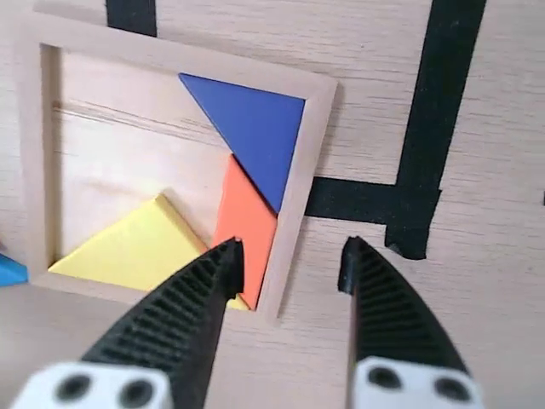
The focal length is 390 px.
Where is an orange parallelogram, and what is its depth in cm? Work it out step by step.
Position in the image: (246, 227)
Edges: (216, 228), (272, 240)
Apparent size = sqrt((272 - 216)^2 + (240 - 228)^2) = 57 px
Actual size: about 2.6 cm
Depth = focal length * actual size / apparent size = 390 * 2.6 / 57 = 17.8 cm
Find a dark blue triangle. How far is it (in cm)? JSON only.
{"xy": [251, 128], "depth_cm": 15.4}
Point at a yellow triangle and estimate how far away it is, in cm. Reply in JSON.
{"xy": [137, 246], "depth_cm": 17.5}
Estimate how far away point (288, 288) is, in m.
0.189
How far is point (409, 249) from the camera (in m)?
0.175
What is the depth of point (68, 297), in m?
0.199
